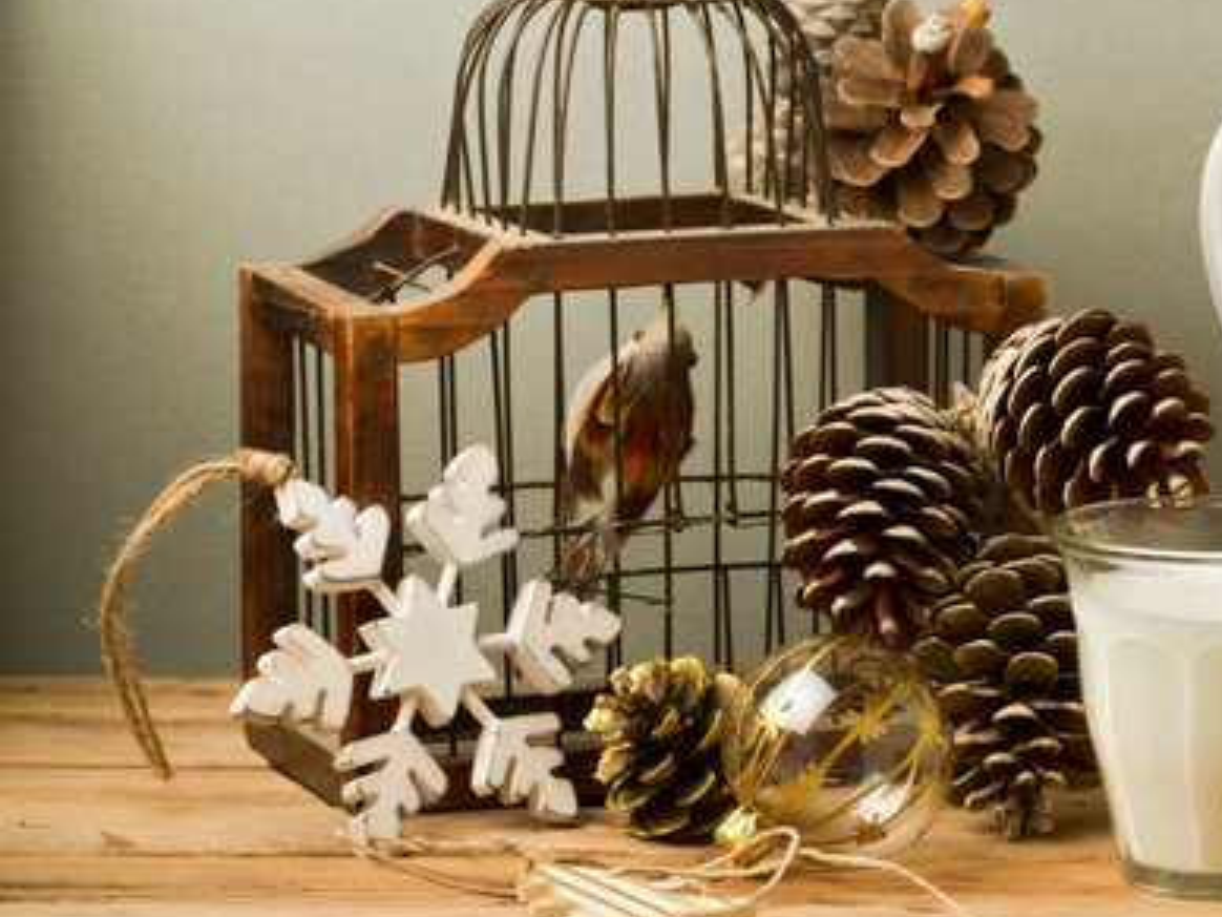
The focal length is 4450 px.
The glass of milk at (1214, 660) has a depth from the camera of 106.6 centimetres.
The Euclidean distance from the glass of milk at (1214, 660) to the twine string at (124, 578) measures 30.5 centimetres.
In this image, the depth of the wooden snowflake ornament at (426, 650) is roughly 112.0 centimetres.
The distance from the camera to the twine string at (124, 578) comes out to 118.0 centimetres.
